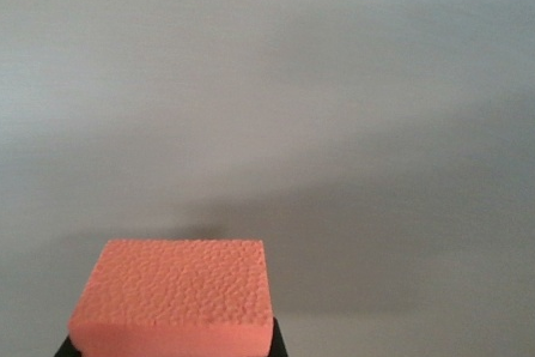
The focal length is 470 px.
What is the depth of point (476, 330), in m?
0.228
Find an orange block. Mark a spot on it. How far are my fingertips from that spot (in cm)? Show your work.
Where the fingertips would meet: pixel (178, 356), depth ≈ 16.4 cm
Orange block: pixel (170, 326), depth ≈ 12.4 cm
Ahead = object depth - fingertip depth = 12.4 - 16.4 = -4.0 cm
Right of the fingertips ≈ 0.1 cm
Down from the fingertips ≈ -2.4 cm
Total distance = √(ahead² + right² + down²) = √((-4.0)² + 0.1² + (-2.4)²) = 4.7 cm
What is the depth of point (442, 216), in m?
0.216
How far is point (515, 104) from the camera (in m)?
0.202
